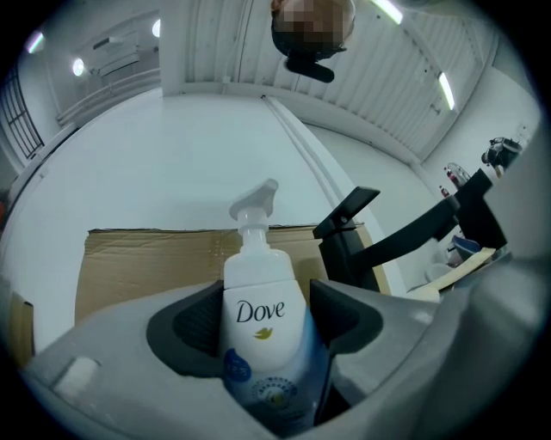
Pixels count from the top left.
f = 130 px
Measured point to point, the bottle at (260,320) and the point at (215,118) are 84.3 centimeters apart.
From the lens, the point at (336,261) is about 13.6 centimeters away.
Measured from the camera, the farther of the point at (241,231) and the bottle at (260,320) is the point at (241,231).
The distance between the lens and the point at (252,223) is 9.0 centimeters.
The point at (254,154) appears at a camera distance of 40.7 centimeters.
